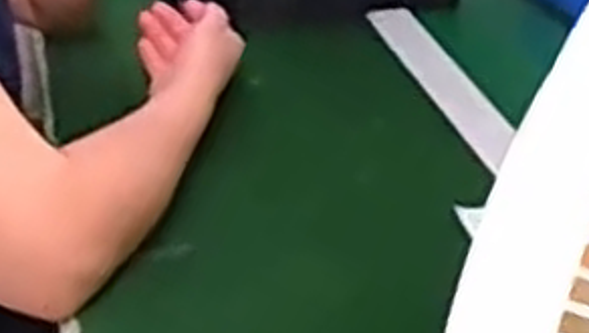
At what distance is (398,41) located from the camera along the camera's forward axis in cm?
120.3

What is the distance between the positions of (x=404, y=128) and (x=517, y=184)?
53.6 centimetres

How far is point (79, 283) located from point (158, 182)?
9.1 centimetres

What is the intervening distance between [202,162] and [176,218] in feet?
0.203

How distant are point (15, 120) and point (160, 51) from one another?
284 millimetres

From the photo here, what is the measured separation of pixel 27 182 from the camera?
81.0cm

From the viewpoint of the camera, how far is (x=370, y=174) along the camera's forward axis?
0.920 metres

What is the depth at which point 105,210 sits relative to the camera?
84.2 centimetres

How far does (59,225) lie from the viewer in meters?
0.828

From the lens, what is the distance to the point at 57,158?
816 millimetres

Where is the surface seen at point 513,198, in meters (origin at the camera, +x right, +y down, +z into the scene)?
(0.076, 0.011, 0.449)

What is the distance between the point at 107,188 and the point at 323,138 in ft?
0.576

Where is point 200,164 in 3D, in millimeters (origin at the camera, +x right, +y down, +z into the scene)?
(-65, -1, 922)

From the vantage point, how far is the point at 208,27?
1024 mm

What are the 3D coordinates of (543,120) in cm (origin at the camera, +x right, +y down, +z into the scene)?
(8.8, -1.6, 45.4)

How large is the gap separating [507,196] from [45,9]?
0.784 m

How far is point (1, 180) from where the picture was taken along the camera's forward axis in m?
0.802

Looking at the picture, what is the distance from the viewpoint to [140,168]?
0.874 meters
